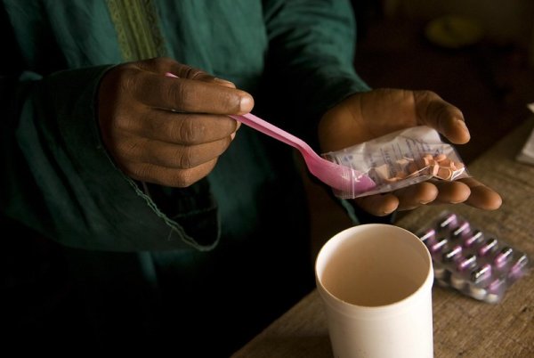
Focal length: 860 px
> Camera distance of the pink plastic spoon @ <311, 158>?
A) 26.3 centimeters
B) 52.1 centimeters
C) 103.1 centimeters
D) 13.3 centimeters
B
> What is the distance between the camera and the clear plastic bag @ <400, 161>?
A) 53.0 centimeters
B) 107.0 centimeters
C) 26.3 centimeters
A
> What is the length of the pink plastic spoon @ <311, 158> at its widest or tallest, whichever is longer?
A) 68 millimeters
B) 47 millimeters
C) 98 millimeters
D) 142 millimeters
D
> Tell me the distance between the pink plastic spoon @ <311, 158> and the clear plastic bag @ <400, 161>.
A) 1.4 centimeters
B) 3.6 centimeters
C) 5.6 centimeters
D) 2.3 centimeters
C
